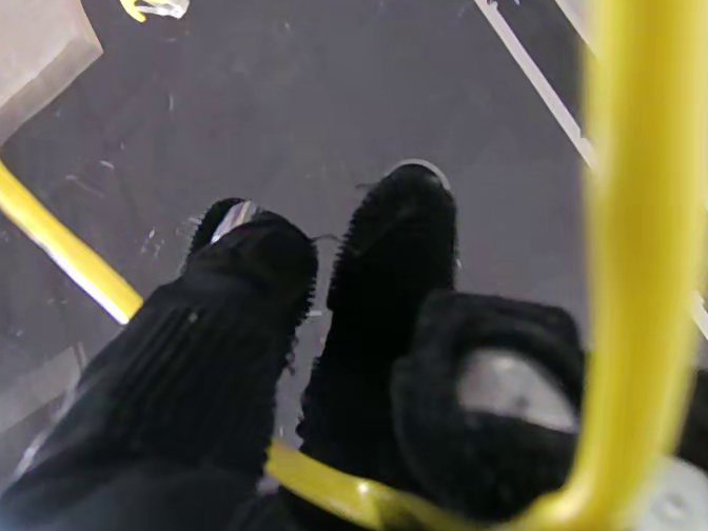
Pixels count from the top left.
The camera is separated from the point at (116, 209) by 77.0 centimeters.
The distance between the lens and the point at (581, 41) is 58.9 centimeters.
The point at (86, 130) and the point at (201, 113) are 19.9 centimeters apart.
